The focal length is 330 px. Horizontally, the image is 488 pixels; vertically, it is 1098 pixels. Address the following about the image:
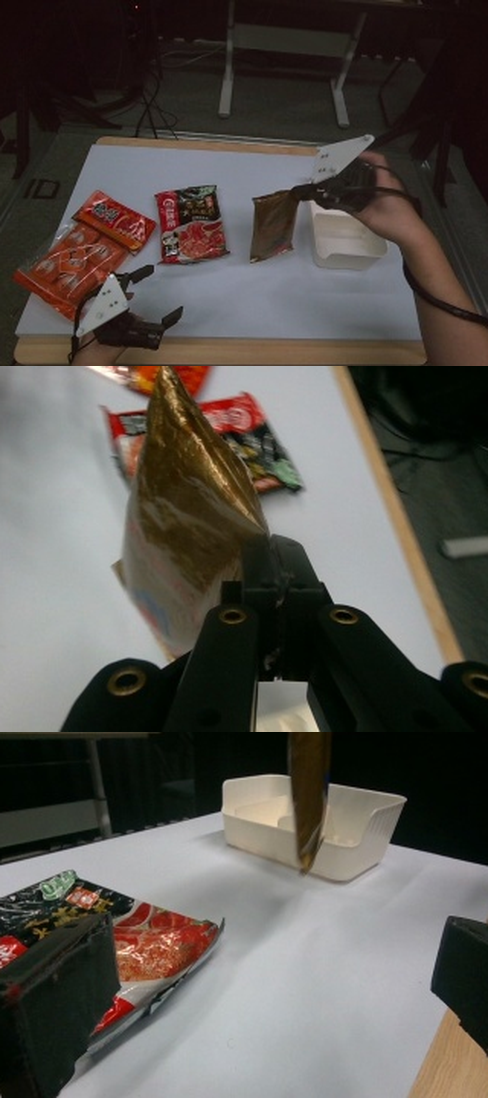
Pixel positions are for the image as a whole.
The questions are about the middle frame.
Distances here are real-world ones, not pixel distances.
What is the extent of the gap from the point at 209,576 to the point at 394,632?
14.29 inches

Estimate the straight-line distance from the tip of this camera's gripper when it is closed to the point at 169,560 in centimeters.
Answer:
4.9

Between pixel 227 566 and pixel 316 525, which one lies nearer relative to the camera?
pixel 227 566

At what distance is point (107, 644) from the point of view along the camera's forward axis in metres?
0.308

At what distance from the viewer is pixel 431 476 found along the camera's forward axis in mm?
1558

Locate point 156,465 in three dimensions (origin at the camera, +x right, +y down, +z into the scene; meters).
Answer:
(-0.029, -0.027, 0.109)

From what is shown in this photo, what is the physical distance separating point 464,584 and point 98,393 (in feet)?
5.011

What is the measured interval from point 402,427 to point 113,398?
5.076 ft

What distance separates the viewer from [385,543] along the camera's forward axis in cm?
46.2

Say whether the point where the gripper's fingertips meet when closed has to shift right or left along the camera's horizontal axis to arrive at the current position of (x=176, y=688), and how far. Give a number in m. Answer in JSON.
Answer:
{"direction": "left", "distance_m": 0.019}

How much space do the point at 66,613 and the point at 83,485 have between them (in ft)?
0.447

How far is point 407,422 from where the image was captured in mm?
1580

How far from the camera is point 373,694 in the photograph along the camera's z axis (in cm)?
5.2

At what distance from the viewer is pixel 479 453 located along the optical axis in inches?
67.63

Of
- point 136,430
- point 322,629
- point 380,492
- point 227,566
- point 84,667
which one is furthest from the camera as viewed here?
point 380,492

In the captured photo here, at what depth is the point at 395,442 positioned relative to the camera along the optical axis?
1.555m

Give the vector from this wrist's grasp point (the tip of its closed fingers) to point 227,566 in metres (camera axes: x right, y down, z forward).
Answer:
(-0.012, 0.000, 0.008)

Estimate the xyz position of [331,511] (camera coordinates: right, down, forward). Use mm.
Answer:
(118, -50, 450)

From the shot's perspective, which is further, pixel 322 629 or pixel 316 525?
pixel 316 525

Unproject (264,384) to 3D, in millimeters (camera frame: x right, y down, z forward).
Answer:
(30, -242, 488)

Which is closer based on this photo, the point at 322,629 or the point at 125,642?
the point at 322,629

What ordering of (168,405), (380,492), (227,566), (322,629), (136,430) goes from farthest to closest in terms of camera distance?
(380,492)
(136,430)
(227,566)
(168,405)
(322,629)

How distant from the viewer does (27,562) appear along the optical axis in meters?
0.308

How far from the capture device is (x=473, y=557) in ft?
4.824

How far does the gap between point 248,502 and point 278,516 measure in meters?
0.321

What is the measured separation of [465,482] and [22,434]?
6.039 feet

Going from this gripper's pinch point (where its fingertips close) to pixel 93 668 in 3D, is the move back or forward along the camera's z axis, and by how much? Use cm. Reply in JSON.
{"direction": "forward", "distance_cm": 18.5}
